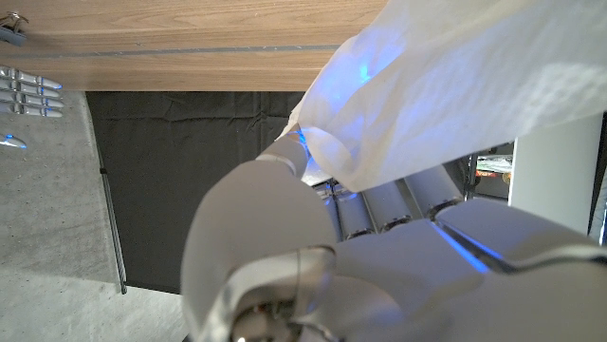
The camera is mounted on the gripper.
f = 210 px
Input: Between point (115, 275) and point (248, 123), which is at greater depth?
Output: Point (115, 275)
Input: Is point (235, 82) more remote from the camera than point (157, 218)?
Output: No
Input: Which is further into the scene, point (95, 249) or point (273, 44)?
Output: Point (95, 249)
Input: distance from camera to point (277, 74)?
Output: About 58.6 cm
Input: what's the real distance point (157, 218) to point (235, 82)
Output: About 74.1 cm
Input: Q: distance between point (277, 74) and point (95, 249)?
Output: About 117.1 cm
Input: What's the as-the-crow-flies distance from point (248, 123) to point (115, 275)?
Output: About 105.9 cm
